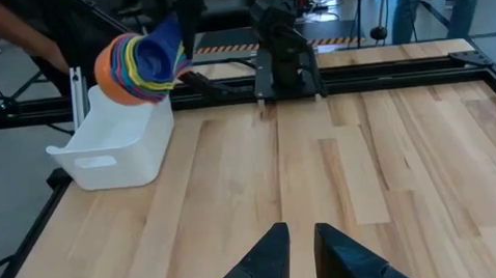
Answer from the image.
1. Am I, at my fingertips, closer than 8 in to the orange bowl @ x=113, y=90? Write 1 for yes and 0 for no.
0
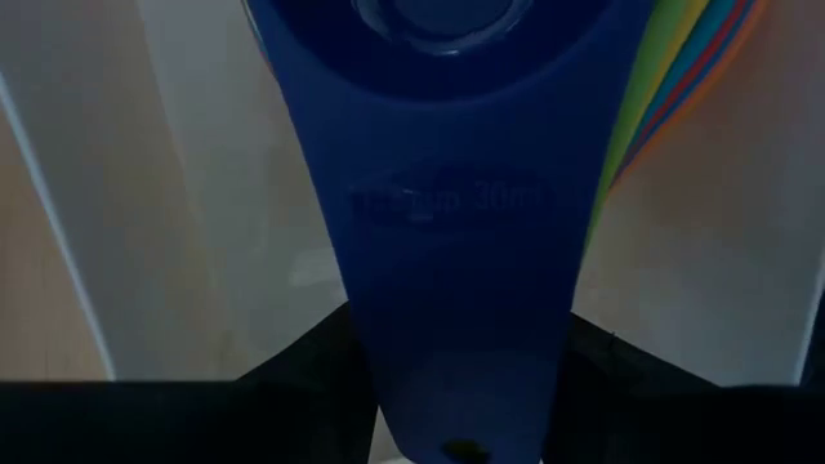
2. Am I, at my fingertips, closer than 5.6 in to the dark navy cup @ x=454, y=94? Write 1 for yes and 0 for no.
1
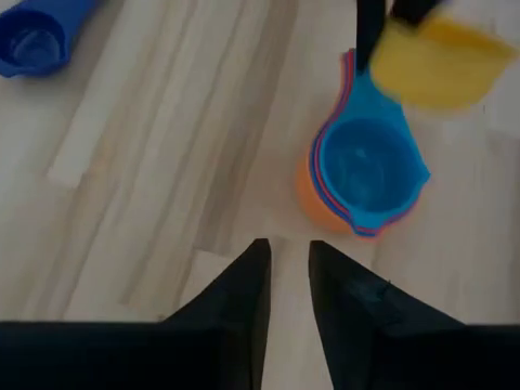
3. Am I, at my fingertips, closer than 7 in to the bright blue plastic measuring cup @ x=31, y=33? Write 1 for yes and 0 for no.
0
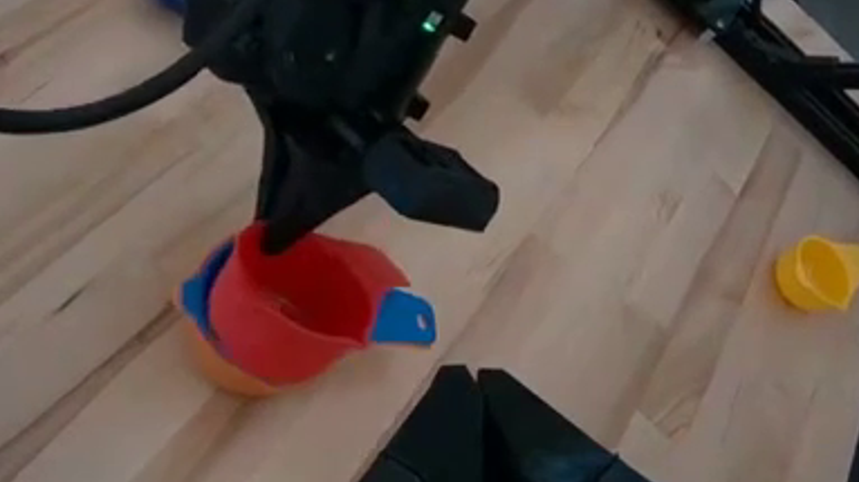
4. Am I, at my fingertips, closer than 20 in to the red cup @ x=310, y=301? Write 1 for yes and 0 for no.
1
